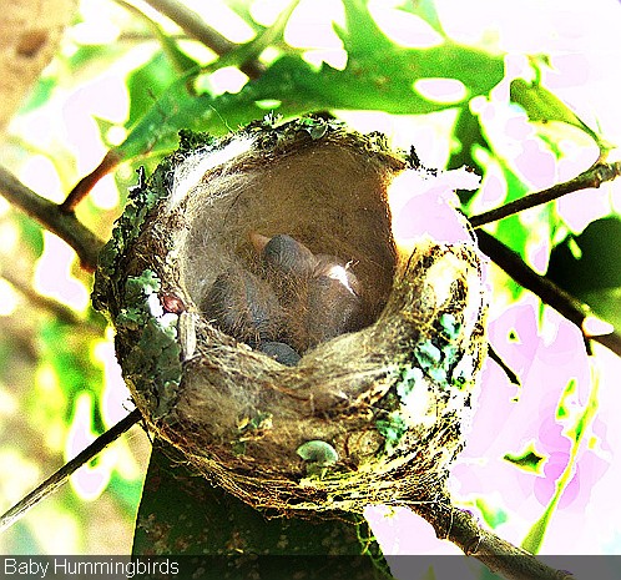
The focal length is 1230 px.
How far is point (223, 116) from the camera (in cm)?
16.2
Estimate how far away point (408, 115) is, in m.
0.163
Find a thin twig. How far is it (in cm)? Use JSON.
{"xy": [484, 543], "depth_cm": 14.2}
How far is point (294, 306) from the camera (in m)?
0.175
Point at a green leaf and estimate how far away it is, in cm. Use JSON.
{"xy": [317, 89], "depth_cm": 16.2}
